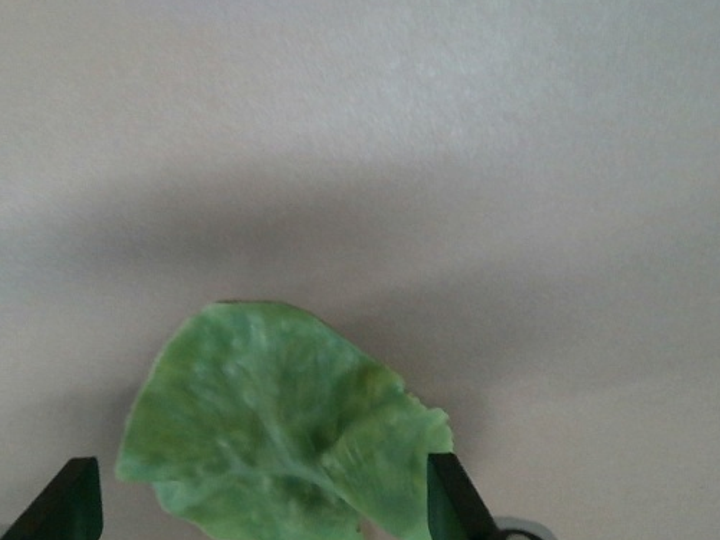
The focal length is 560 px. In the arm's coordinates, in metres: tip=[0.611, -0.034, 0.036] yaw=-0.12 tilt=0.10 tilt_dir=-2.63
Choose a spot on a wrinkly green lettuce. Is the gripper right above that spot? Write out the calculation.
Wrinkly green lettuce: pixel (275, 437)
Where the gripper would land: (279, 409)
Error right in the picture: about -0.002 m
Error up in the picture: about -0.010 m
Picture right, in the arm's axes = (cos(yaw), sin(yaw)) = (cos(-0.12), sin(-0.12)) = (0.993, -0.120)
Picture up, in the arm's axes = (-sin(yaw), cos(yaw)) = (0.120, 0.993)
Move = error right * picture right + error up * picture up = -0.002 * (0.993, -0.120) + (-0.010) * (0.120, 0.993) = (-0.003, -0.010) m
Target = tip + move = (0.611, -0.034) + (-0.003, -0.010) = (0.608, -0.044) m
Length of the move = sqrt((-0.003)^2 + (-0.010)^2) = 0.010 m
Lined up (within 0.02 m)? 0.010 < 0.02, so yes
